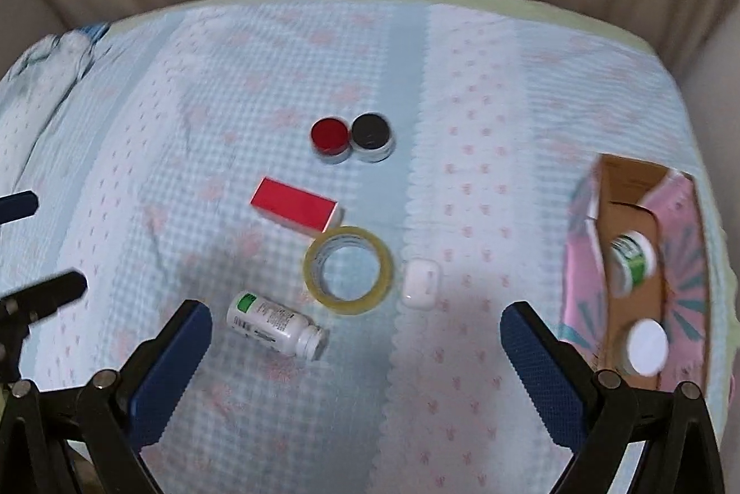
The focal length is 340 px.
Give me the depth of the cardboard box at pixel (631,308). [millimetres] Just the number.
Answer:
317
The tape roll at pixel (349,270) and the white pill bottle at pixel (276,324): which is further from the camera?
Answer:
tape roll
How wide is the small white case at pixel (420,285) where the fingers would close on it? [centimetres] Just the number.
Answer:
4.3
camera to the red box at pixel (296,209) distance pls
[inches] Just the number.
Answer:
16.1
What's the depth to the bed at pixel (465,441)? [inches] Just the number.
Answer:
11.6
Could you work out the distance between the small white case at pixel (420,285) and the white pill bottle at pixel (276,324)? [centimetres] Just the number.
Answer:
16.7
